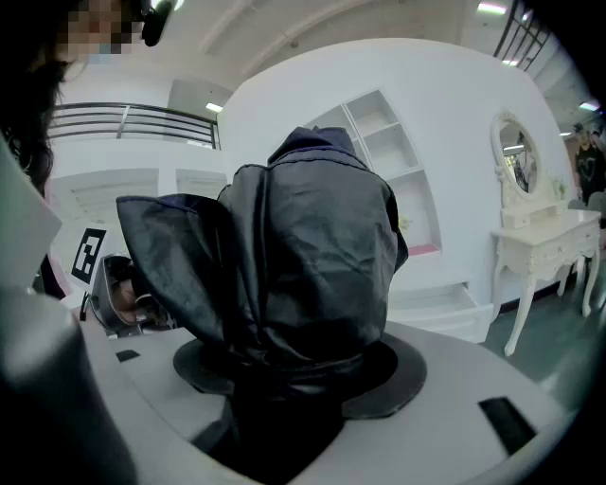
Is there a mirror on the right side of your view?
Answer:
Yes, there is.
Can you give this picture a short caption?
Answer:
A dark, draped fabric item stands on a pale surface in a bright white room with shelves and a dressing table.
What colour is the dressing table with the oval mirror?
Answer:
The dressing table is white.
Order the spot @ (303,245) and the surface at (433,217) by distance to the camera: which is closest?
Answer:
the spot @ (303,245)
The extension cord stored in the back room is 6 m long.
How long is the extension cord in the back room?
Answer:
The extension cord is 6 m long.
